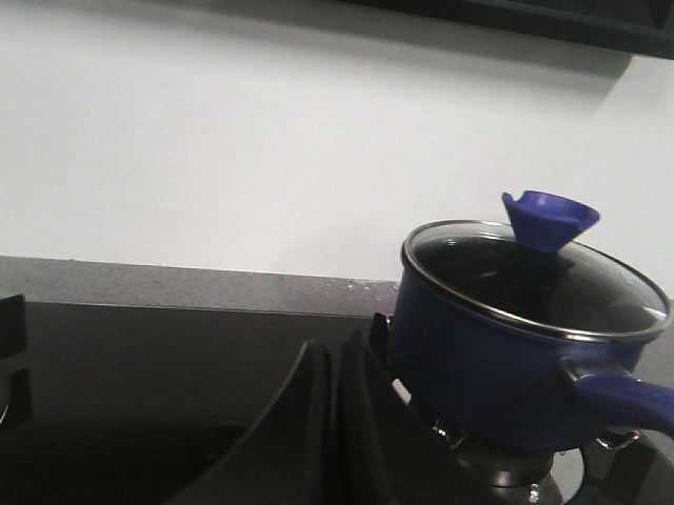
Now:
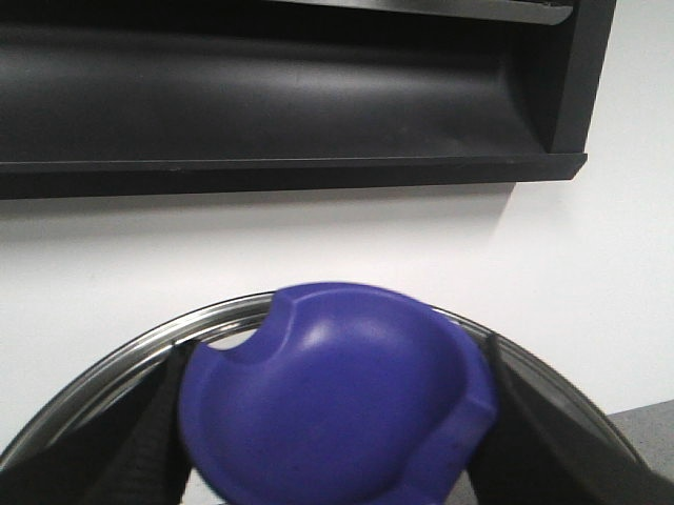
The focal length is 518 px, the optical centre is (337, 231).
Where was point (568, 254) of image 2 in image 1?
[660, 141]
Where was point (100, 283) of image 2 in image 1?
[294, 84]
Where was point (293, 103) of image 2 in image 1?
out of view
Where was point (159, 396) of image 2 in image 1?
on the gripper
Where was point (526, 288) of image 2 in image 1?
[616, 164]
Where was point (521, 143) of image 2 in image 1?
[638, 21]
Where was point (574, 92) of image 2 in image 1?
out of view
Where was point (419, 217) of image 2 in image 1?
[538, 81]
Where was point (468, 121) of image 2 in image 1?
out of view
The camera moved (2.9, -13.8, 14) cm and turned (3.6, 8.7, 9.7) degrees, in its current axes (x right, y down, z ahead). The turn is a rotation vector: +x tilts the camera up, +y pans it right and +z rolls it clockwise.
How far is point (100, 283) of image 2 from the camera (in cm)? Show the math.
In image 1: (294, 84)
Lens distortion: small
Without the rotation = (294, 84) rotated by (-3.6, -8.7, -9.7) degrees = (193, 131)
Shift in y = 131 − 283 = -152 px
Pixels from centre = 131 − 231 = -100 px
Depth = (focal length × move down − pixels from centre × move ahead) ÷ shift = (518 × (-13.8) − (-100) × 14) ÷ (-152) = (-7148.4 − (-1400)) ÷ (-152) = -5748.4 ÷ (-152) = 37.8 cm
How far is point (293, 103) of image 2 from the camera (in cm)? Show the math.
In image 1: out of view, so can't triangulate
Depth ≈ 36.6 cm
